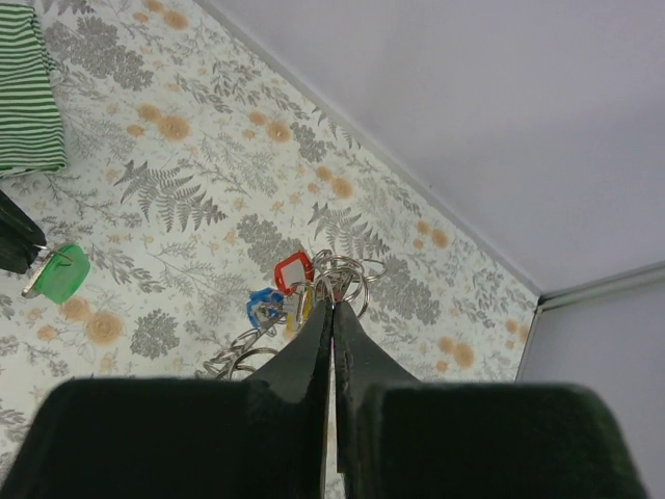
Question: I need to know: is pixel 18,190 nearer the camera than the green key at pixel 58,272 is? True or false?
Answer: false

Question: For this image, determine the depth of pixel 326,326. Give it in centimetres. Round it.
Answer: 11 centimetres from the camera.

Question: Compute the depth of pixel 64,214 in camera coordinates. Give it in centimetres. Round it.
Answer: Its depth is about 52 centimetres.

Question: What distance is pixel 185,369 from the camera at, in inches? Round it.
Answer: The depth is 20 inches.

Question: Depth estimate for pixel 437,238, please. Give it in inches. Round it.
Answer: Close to 31 inches.

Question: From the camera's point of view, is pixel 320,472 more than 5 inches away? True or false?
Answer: false

